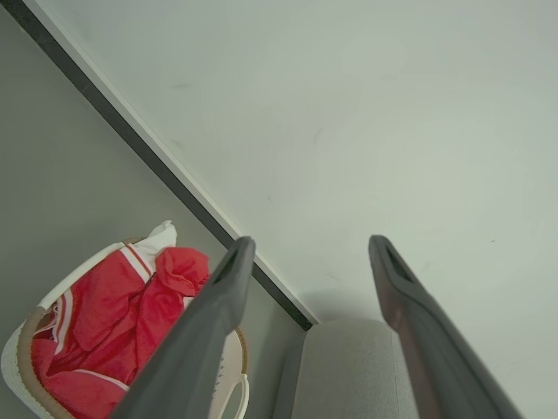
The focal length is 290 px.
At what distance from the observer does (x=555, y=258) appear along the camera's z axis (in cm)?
58.8

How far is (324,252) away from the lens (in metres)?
0.725

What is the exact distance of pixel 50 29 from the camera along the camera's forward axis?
54.1cm

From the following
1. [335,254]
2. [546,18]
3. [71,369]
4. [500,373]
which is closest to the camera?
[71,369]

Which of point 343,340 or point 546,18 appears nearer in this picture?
point 546,18

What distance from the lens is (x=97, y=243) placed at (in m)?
0.521

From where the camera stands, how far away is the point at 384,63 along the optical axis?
1.531 feet

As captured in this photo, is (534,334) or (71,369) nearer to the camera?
(71,369)

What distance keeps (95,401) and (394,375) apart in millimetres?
519

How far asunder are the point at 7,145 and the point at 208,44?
36.0cm

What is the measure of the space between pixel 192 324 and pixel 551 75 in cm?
62.8

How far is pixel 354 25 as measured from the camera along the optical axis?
1.472ft

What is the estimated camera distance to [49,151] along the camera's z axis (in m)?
0.517

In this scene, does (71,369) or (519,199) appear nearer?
(71,369)

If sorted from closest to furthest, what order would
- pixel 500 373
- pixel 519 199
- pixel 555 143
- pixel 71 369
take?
pixel 71 369 < pixel 555 143 < pixel 519 199 < pixel 500 373

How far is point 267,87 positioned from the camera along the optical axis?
0.532 metres

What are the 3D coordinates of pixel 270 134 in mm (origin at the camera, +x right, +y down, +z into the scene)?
(-16, -150, 581)

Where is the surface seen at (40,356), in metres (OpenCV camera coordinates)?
(-0.244, 0.151, 0.295)

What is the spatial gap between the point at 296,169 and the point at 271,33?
0.248 metres

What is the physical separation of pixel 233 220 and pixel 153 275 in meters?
0.334

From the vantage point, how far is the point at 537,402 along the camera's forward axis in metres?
0.924

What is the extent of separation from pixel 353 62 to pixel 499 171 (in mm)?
354

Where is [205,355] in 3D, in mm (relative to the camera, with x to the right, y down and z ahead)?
(-17, 34, 66)
